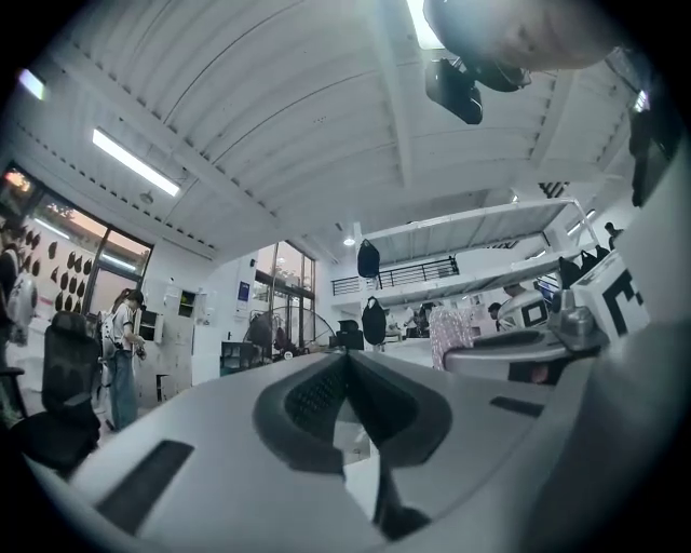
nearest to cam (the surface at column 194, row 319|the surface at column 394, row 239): The surface at column 394, row 239.
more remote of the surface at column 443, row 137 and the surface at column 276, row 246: The surface at column 276, row 246.
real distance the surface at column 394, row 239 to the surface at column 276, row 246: 14.6ft.
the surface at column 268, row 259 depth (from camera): 14.6ft.
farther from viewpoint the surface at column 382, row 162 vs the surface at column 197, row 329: The surface at column 197, row 329.
